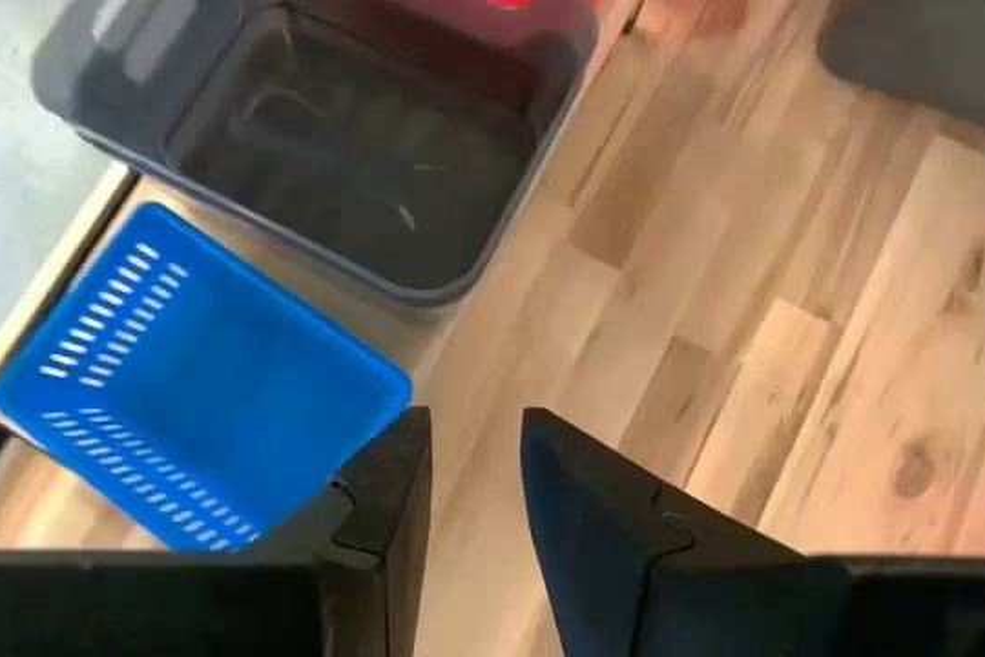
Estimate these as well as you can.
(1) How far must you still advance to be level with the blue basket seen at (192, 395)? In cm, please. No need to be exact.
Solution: 19 cm
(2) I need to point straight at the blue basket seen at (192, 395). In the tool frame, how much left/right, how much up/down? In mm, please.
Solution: Left by 140 mm / down by 84 mm
